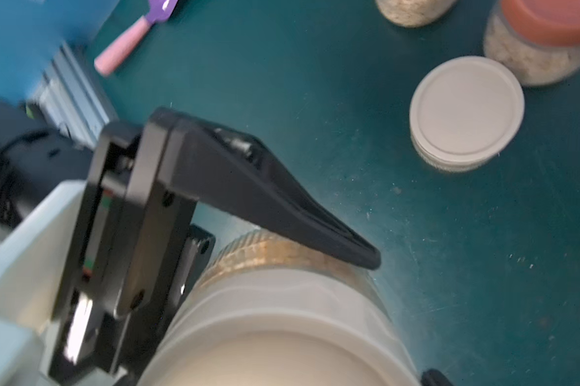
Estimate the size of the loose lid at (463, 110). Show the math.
Actual size ~ 8.1 cm
Edges: (434, 68), (495, 155)
Size in the image = sqrt((495 - 434)**2 + (155 - 68)**2) = 106 px
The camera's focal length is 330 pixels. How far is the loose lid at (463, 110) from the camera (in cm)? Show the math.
Depth = focal length * actual size / size in the image = 330 * 8.1 / 106 = 25.2 cm
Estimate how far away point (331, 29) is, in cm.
38.6
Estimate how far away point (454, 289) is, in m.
0.328
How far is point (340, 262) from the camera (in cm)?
11.6
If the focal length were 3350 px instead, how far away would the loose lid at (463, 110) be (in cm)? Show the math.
Depth = focal length * actual size / size in the image = 3350 * 8.1 / 106 = 256.0 cm
